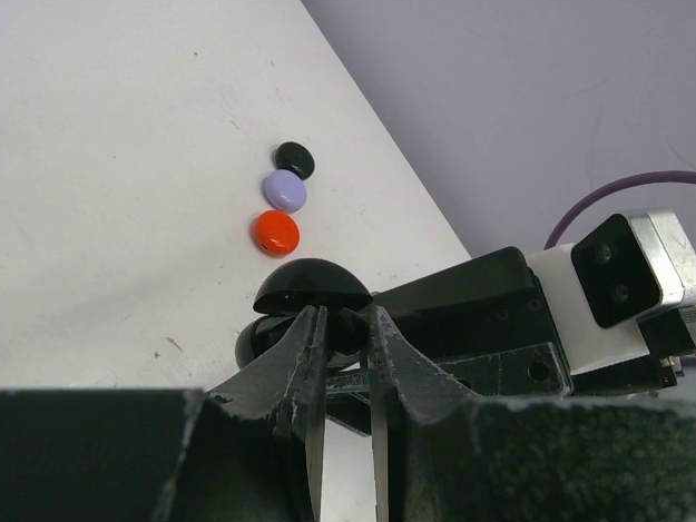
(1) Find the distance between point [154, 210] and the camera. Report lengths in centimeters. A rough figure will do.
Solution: 38
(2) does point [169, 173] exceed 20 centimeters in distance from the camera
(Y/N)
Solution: Y
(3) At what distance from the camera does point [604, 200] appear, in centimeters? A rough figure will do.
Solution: 61
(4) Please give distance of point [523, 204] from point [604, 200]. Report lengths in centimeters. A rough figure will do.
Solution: 11
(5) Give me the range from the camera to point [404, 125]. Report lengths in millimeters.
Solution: 735
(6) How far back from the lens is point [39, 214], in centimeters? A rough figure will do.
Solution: 32
